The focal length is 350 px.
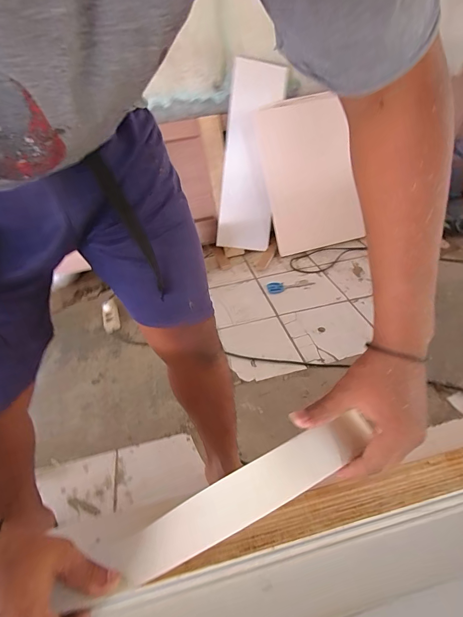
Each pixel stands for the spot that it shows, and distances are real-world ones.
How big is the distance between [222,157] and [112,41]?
64.34 inches

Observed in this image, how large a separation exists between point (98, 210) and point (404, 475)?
0.469 m

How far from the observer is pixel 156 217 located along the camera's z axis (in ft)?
1.580

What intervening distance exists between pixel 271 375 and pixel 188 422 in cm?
29.9

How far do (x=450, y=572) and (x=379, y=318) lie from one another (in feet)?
1.939

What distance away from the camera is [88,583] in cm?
28.8

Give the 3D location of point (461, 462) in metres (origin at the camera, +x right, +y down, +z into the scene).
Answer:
(0.253, 0.170, 0.385)

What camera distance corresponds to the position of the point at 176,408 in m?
1.077

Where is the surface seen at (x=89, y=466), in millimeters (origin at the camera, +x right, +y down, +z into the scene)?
(-367, 409, 905)

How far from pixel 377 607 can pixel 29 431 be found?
65.8 centimetres

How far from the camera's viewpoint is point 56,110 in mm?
217

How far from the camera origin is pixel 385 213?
30.5cm

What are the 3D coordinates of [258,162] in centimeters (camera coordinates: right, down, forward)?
(13.2, -71.7, 171.7)

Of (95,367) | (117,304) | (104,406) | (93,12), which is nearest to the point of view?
(93,12)

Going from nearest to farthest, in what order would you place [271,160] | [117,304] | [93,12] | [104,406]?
1. [93,12]
2. [104,406]
3. [117,304]
4. [271,160]

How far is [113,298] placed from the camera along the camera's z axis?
5.223ft

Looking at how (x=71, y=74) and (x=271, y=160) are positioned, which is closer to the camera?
(x=71, y=74)

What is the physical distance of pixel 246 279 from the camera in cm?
159.3

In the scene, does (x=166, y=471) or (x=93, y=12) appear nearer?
(x=93, y=12)

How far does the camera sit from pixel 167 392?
3.727ft

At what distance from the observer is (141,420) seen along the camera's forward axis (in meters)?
1.079

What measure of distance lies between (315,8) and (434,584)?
32.46 inches
